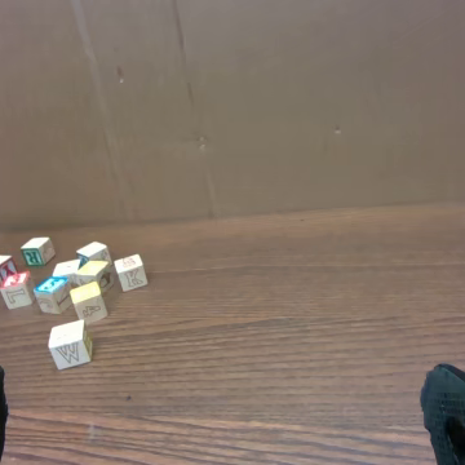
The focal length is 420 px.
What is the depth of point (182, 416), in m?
0.319
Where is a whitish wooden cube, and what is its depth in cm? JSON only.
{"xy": [70, 341], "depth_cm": 37.9}
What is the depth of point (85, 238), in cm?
67.1
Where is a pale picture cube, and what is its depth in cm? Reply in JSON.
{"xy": [128, 265], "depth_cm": 49.4}
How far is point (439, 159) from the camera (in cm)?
56.0
